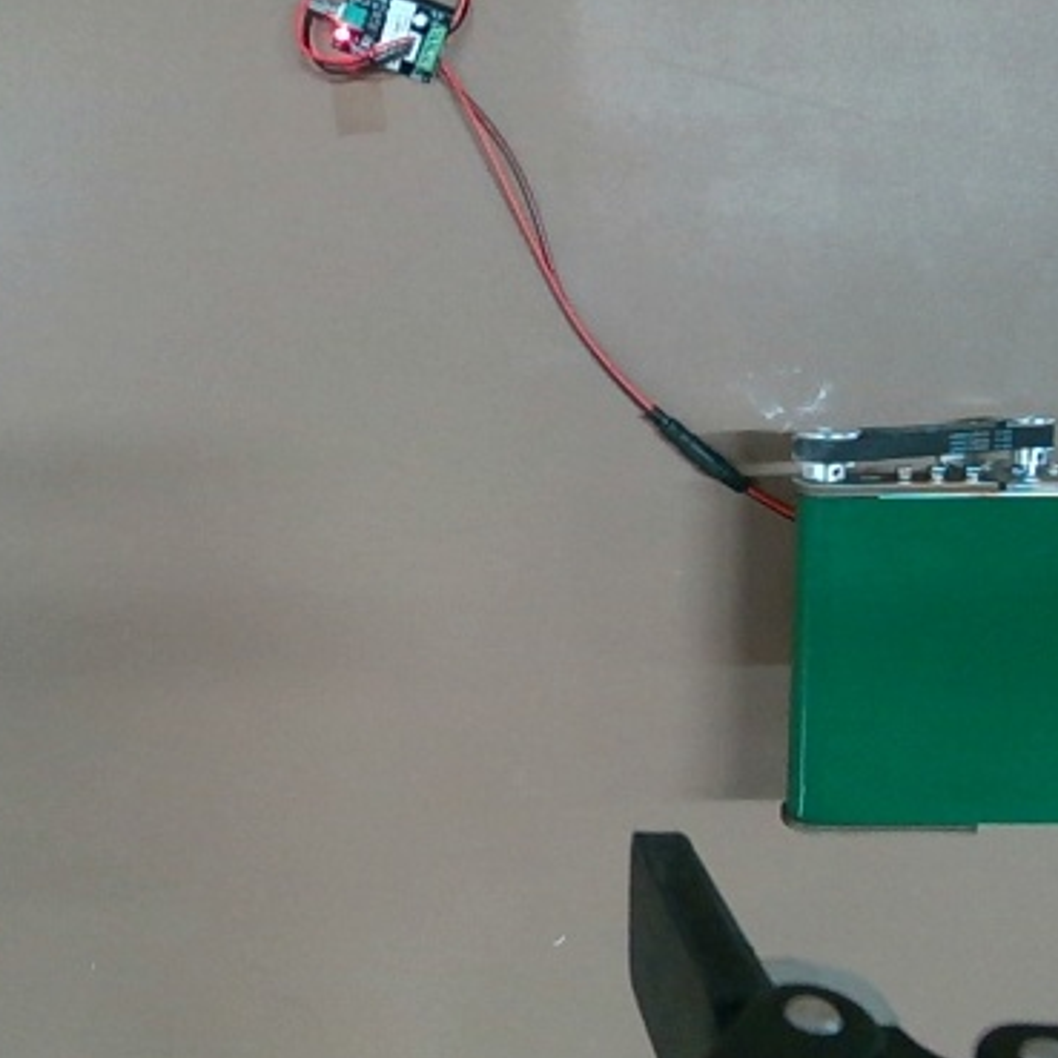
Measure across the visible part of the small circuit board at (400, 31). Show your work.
Actual size ≈ 5.1 cm
Opposite edges: (339, 7), (443, 48)
Size in the image = √((443 - 339)² + (48 - 7)²) = 112 px
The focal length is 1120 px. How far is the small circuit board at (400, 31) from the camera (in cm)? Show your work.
Distance from the camera = focal length · actual size / size in the image = 1120 · 5.1 / 112 = 51.0 cm
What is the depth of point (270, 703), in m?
0.57
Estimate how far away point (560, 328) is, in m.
0.53
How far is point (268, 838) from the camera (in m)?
0.58
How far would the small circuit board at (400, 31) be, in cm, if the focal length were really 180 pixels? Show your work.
Distance from the camera = focal length · actual size / size in the image = 180 · 5.1 / 112 = 8.2 cm
